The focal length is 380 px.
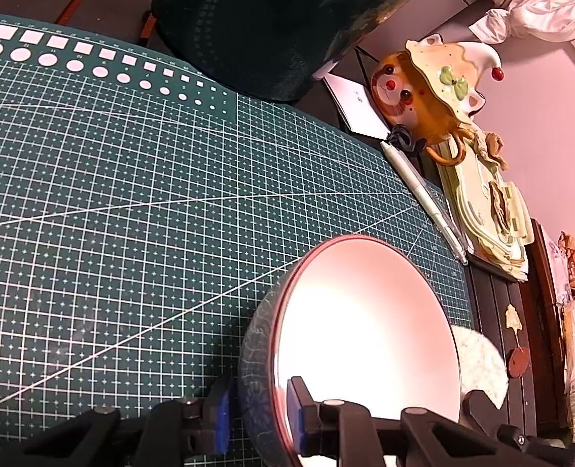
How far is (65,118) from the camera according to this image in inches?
7.61

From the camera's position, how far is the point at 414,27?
161.8 cm

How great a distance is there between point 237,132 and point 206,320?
143 millimetres

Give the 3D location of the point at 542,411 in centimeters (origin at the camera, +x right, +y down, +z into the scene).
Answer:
(70.3, 43.8, 75.9)

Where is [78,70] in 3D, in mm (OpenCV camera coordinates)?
(-138, -118, 213)

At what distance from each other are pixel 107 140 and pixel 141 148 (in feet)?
0.073

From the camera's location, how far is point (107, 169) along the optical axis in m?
0.198

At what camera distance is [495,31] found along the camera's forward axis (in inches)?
49.32

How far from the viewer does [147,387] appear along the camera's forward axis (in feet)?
0.527

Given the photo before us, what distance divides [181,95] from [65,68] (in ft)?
0.287

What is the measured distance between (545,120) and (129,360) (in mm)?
1607

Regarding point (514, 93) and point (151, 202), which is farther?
point (514, 93)

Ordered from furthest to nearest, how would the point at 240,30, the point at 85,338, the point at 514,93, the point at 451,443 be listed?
the point at 514,93
the point at 240,30
the point at 85,338
the point at 451,443

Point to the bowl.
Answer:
[364, 346]

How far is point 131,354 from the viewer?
0.163 m

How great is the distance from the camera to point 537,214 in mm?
1213

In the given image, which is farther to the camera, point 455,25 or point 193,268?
point 455,25

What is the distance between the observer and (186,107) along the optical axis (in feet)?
0.830
